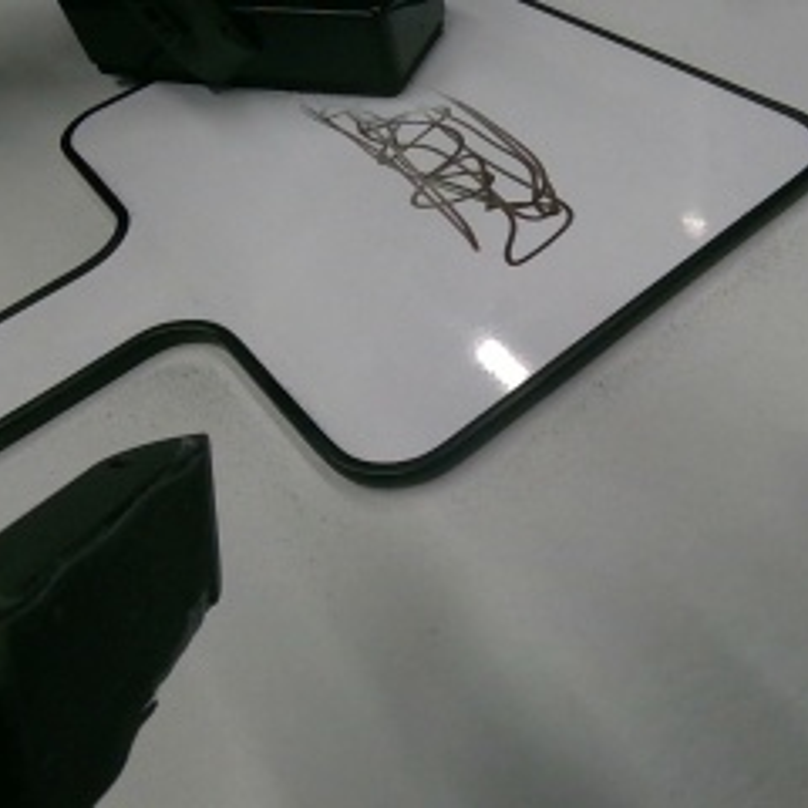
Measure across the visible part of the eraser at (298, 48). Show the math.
Physical span ≈ 12.3 cm
Opposite edges: (85, 48), (429, 48)
Apparent span = 429 − 85 = 344 px
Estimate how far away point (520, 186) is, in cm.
20.2
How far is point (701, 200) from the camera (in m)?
0.19
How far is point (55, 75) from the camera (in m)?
0.28
